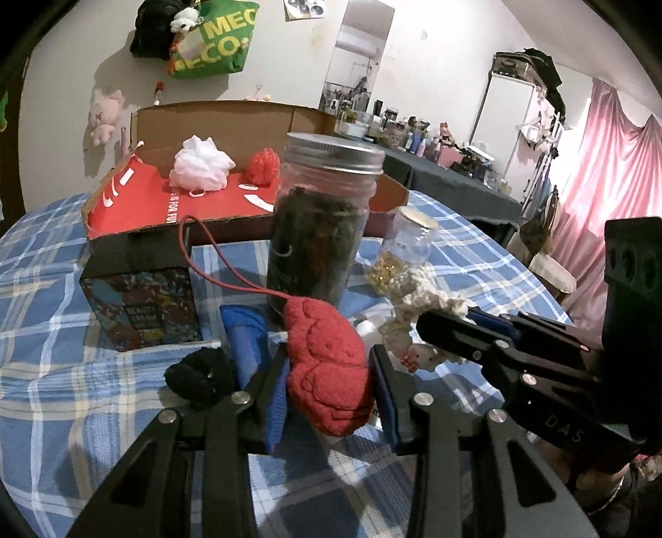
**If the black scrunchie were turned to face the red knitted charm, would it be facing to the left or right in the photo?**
right

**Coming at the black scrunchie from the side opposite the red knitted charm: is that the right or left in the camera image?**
left

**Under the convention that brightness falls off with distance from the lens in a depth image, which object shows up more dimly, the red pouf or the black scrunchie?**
the red pouf

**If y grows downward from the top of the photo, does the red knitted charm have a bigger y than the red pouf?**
yes

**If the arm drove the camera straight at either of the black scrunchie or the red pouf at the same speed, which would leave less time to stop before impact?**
the black scrunchie

